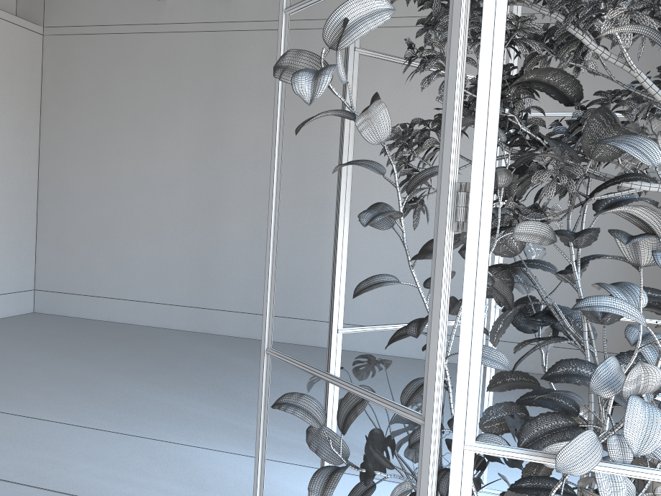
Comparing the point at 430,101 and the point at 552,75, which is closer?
the point at 552,75

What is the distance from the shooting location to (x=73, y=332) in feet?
25.1

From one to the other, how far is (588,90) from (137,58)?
17.9 ft

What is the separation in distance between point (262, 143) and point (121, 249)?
240 cm

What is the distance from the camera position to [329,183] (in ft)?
24.7

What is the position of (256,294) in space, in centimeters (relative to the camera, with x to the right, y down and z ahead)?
(-91, 58, 786)

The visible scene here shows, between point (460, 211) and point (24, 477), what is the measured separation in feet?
11.0

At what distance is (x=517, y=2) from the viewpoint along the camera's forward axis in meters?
2.05

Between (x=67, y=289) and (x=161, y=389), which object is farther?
(x=67, y=289)

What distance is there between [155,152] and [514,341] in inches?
195

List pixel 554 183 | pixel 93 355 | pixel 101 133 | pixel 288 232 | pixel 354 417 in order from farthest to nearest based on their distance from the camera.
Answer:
pixel 101 133
pixel 288 232
pixel 93 355
pixel 554 183
pixel 354 417

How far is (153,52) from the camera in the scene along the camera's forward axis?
812cm

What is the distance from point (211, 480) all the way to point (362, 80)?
5.01 m

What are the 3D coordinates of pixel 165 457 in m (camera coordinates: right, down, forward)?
(-1.06, 1.34, 4.08)

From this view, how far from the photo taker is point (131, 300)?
8.35m

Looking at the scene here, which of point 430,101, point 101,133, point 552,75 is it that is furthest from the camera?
point 101,133

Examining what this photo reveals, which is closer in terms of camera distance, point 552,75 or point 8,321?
point 552,75

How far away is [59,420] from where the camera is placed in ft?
15.2

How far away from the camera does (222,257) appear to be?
314 inches

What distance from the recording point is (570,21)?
1.86m

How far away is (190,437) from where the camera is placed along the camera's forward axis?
446cm

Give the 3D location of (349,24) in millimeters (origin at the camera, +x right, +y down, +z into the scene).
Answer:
(43, -492, 1405)

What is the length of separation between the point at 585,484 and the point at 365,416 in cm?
331
